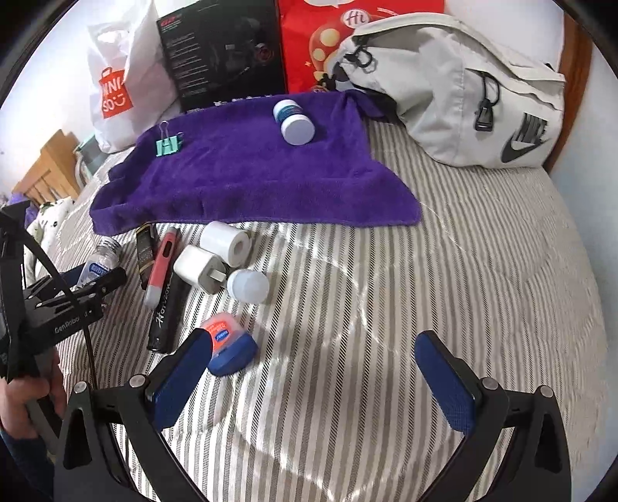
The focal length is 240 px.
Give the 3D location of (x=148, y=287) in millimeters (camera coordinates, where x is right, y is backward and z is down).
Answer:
(-126, -149, 19)

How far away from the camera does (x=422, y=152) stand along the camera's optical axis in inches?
9.75

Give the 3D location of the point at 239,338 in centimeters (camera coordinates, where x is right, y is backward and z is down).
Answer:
(-4.5, -13.5, 4.6)

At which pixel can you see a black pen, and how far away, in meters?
[165, 309], 0.154 meters

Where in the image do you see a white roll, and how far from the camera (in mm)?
(225, 243), 161 mm

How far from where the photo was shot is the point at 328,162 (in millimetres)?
232

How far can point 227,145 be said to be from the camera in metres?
0.268

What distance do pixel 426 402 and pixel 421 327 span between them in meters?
0.053

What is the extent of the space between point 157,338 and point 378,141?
1.008 feet

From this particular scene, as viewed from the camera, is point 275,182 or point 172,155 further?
point 172,155

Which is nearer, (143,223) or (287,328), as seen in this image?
(287,328)

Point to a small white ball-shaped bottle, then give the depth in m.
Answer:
(249,285), 0.148 m

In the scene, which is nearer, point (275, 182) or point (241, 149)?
point (275, 182)

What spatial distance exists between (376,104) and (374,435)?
0.353 m

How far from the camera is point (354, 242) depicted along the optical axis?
0.605 ft

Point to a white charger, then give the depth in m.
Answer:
(197, 270), 0.153 m

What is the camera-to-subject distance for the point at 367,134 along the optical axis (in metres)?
0.268

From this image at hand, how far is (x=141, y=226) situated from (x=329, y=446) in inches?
10.40

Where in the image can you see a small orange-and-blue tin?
[227, 343]

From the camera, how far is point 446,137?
0.199m

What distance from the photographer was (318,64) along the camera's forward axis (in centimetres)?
24.8

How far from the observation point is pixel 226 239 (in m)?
0.162
